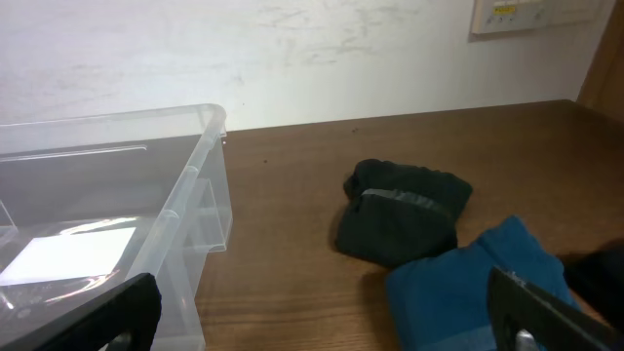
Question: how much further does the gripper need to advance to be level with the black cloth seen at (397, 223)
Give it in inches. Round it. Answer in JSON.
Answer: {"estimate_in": 8}

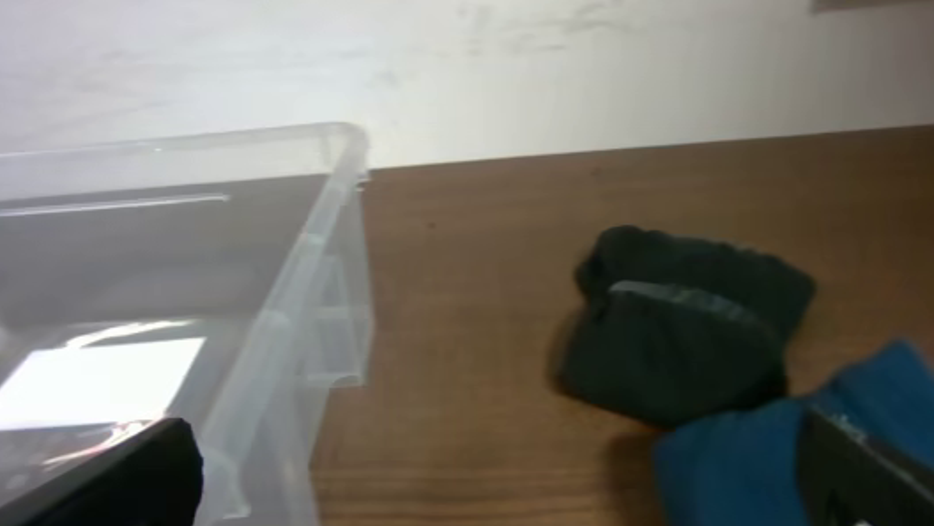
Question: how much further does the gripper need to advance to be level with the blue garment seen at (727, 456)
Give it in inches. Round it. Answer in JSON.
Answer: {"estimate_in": 4}

